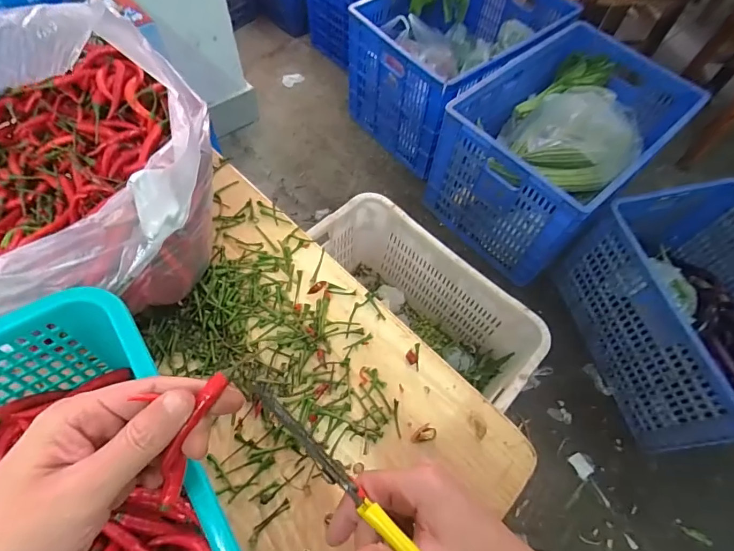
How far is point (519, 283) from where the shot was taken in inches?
54.46

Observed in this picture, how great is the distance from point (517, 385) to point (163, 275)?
2.484 feet

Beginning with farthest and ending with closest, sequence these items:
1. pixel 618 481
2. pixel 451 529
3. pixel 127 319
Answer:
pixel 618 481
pixel 127 319
pixel 451 529

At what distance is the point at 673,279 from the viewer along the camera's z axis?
112.9 cm

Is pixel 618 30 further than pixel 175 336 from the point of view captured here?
Yes

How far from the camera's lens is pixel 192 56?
1.275m

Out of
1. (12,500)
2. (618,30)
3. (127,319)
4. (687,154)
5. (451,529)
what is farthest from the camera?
(618,30)

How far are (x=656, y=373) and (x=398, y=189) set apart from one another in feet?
3.025

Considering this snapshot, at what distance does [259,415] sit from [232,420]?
26 mm

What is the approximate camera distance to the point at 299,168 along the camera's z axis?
59.98 inches

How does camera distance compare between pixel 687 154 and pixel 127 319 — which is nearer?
pixel 127 319

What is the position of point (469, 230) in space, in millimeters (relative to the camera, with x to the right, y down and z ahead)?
(340, -148, 1387)

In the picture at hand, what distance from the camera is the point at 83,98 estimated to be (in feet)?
1.462

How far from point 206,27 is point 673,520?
1858 mm

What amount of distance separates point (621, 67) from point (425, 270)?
0.922 m

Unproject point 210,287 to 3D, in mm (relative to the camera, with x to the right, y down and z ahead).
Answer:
(-165, 13, 439)

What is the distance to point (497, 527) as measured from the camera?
27.5cm

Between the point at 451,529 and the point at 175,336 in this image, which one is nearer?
the point at 451,529

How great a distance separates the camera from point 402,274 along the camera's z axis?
48.96 inches

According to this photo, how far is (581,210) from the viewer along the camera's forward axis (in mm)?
985

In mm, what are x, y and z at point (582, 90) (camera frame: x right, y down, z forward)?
(713, -611, 1379)

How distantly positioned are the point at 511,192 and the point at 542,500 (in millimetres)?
798

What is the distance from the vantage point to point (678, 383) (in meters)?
0.986
